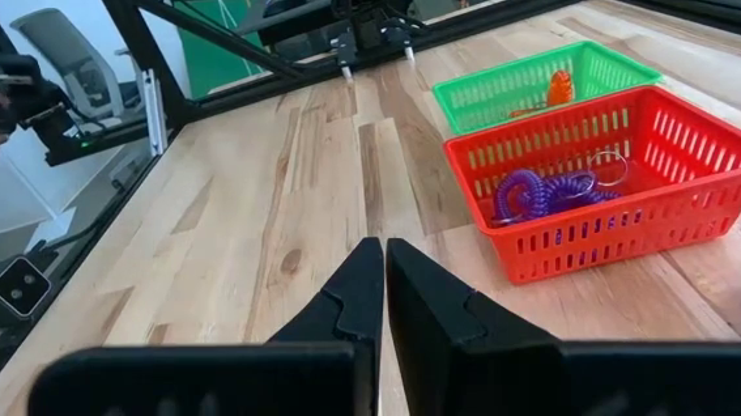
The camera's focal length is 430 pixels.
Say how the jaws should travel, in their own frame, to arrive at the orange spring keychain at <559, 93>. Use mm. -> Right: 160 mm / up: 4 mm / forward: 243 mm
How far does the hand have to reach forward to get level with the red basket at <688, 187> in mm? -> About 109 mm
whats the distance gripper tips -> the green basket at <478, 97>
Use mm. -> About 330 mm
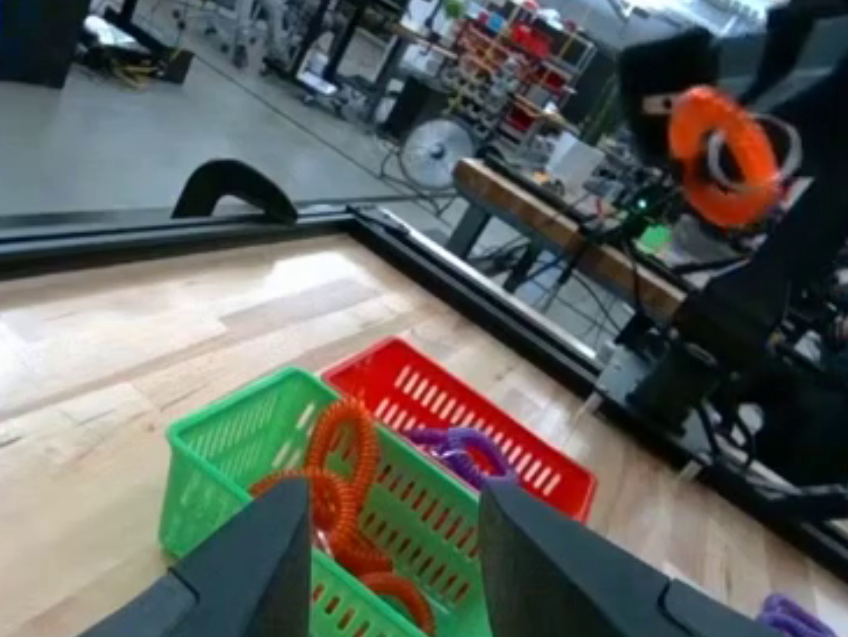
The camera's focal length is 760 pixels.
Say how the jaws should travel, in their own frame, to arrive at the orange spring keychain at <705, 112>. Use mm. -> Right: 119 mm / up: 57 mm / forward: 189 mm
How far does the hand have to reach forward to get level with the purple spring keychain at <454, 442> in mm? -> About 283 mm
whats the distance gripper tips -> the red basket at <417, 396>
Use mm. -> About 355 mm
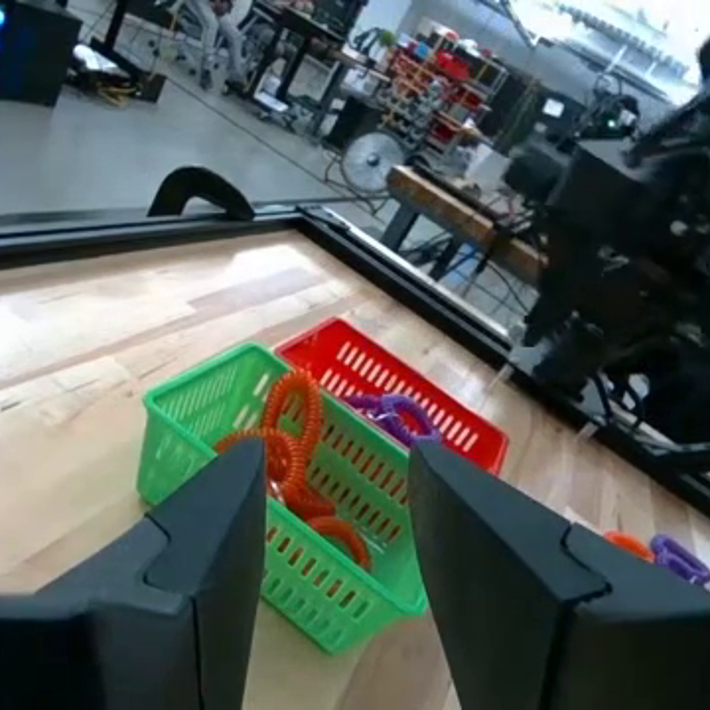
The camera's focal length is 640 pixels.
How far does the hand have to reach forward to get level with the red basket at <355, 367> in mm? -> About 337 mm
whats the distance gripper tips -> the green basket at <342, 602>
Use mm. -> About 180 mm
